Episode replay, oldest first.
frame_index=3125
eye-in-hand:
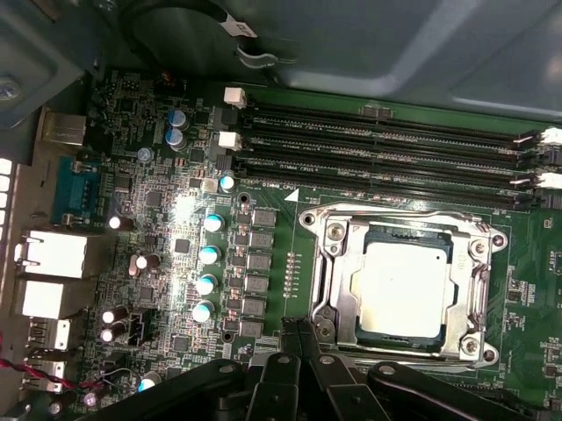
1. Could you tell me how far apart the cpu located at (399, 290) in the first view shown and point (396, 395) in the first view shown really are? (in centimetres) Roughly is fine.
~7 centimeters.
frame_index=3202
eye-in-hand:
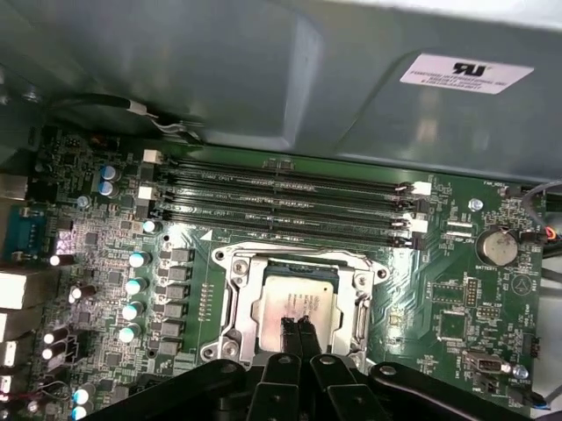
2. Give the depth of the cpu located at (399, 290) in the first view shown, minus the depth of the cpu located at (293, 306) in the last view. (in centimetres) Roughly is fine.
-3 centimeters.
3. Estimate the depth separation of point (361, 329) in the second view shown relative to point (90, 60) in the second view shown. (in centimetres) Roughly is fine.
~7 centimeters.
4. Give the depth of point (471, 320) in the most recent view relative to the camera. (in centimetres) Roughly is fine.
~20 centimeters.
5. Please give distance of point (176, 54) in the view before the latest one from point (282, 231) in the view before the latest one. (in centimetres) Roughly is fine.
~9 centimeters.
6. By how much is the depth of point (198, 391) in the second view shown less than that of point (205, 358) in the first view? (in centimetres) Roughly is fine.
7 centimeters.
